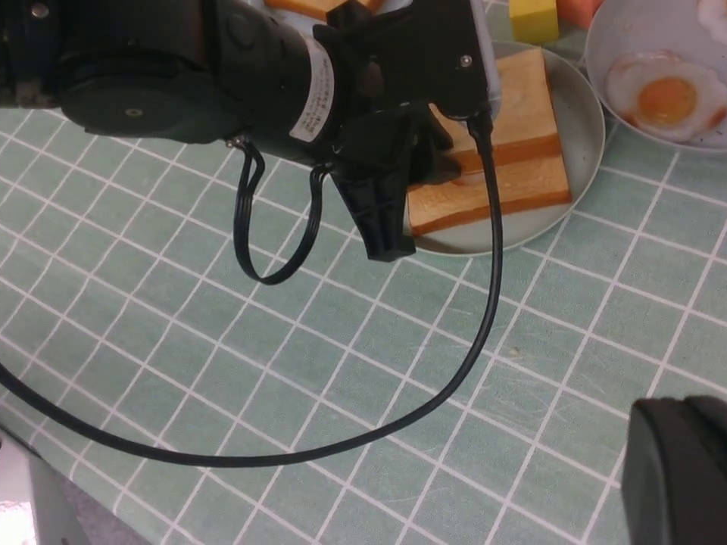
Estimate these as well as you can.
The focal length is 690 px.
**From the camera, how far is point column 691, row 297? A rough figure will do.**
17 in

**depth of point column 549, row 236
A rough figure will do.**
19 in

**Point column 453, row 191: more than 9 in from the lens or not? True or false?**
true

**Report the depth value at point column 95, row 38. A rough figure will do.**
10 in

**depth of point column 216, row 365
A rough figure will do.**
20 in

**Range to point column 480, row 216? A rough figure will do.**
19 in

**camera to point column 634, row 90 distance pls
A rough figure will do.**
19 in

